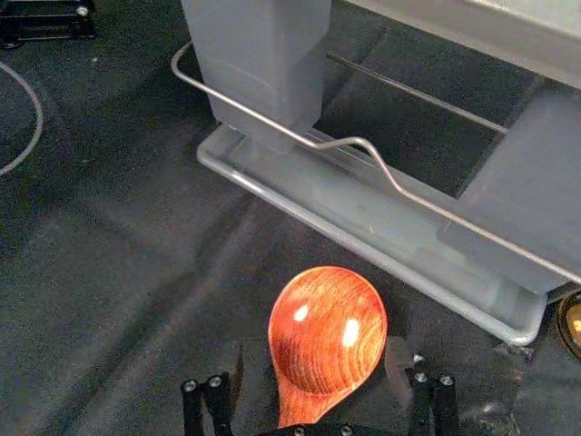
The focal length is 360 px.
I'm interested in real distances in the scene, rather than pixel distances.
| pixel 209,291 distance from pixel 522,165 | 6.8 inches. |
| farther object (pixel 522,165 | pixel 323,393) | Pixel 323,393. |
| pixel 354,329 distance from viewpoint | 7.2 inches. |
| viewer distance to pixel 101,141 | 10.7 inches. |
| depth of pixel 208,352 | 8.0 inches. |
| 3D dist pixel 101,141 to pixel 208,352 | 7.1 inches. |
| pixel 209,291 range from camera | 8.6 inches. |
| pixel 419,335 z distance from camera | 8.0 inches. |
